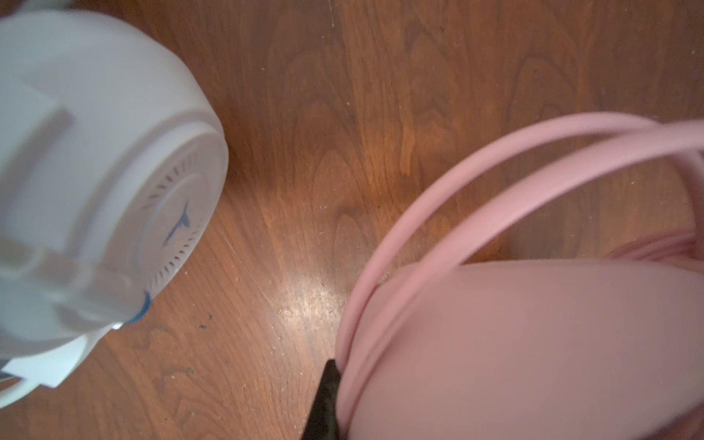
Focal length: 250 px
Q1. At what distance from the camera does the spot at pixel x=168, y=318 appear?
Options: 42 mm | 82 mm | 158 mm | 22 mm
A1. 158 mm

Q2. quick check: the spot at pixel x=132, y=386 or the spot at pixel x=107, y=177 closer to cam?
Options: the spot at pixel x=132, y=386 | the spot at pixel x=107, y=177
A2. the spot at pixel x=107, y=177

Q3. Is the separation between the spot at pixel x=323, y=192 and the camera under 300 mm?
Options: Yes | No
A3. Yes

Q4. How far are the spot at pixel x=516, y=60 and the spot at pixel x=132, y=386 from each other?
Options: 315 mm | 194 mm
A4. 315 mm

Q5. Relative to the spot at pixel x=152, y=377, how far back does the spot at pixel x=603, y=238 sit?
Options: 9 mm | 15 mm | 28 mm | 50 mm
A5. 28 mm

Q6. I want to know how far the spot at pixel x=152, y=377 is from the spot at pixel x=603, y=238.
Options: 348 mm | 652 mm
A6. 348 mm

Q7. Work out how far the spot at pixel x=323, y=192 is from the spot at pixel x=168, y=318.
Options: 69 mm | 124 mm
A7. 124 mm

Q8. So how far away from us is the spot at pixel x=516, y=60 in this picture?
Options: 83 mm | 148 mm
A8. 148 mm

